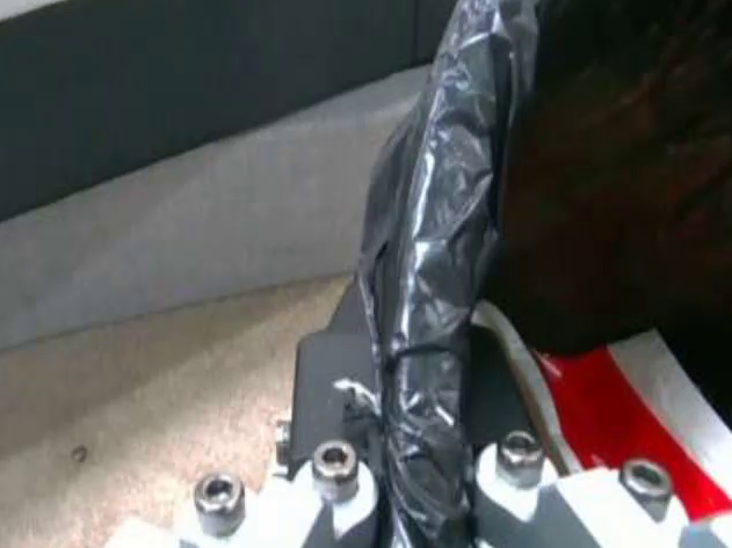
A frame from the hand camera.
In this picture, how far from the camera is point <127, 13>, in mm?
~412 millimetres.
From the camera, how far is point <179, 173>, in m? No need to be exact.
~0.50 metres.
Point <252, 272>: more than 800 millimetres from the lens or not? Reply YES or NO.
NO.
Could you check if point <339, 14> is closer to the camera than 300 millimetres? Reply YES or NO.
NO.
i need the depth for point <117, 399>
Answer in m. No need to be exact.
~0.52 metres.
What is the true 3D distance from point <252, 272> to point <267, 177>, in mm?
~90 millimetres.
